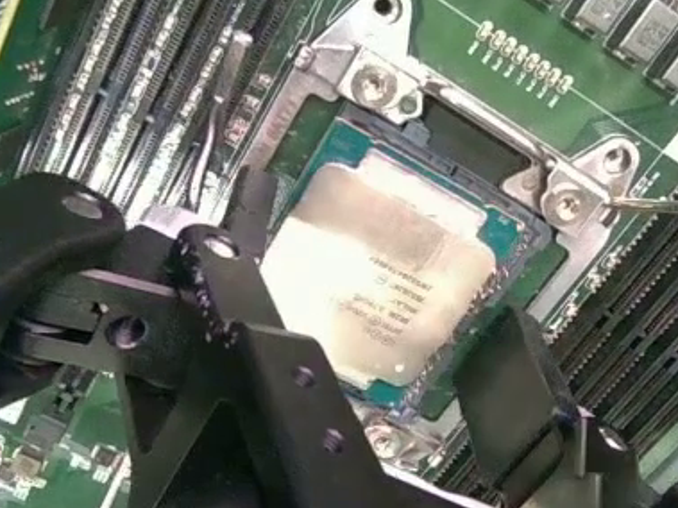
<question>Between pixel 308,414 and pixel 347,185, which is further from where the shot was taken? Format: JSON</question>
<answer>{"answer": "pixel 347,185"}</answer>
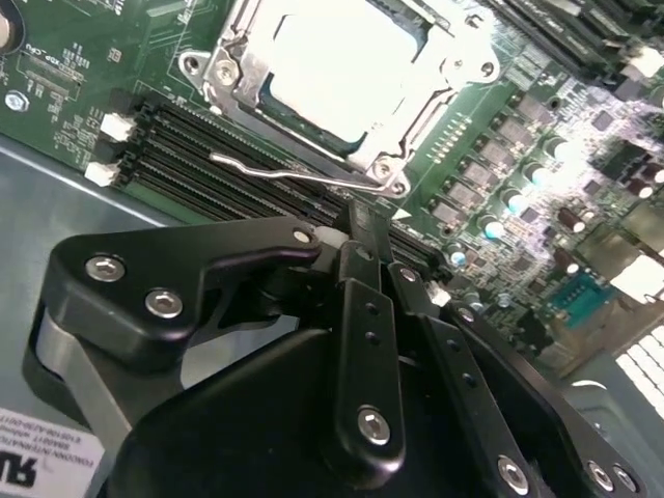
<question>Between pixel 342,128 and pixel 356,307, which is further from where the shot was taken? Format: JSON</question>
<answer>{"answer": "pixel 342,128"}</answer>
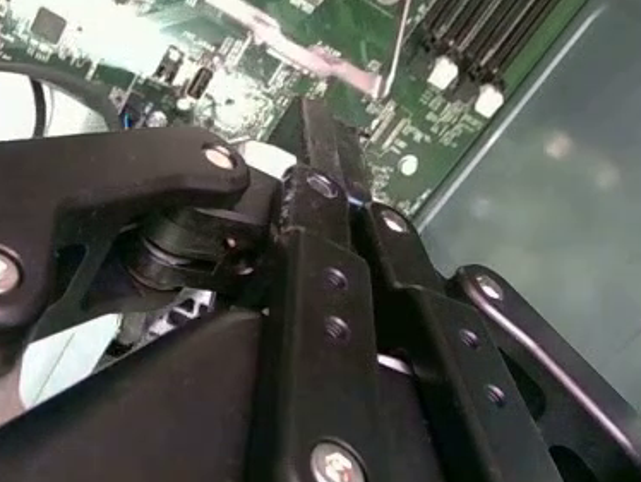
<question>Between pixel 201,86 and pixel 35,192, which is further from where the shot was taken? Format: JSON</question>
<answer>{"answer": "pixel 201,86"}</answer>
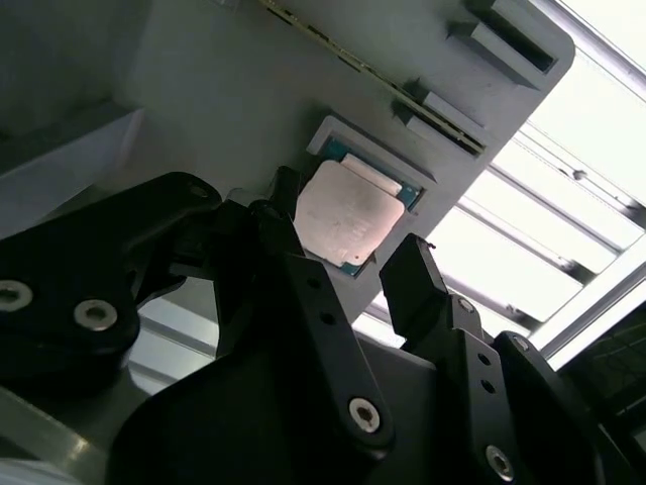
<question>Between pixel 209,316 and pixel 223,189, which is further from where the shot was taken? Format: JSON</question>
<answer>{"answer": "pixel 209,316"}</answer>
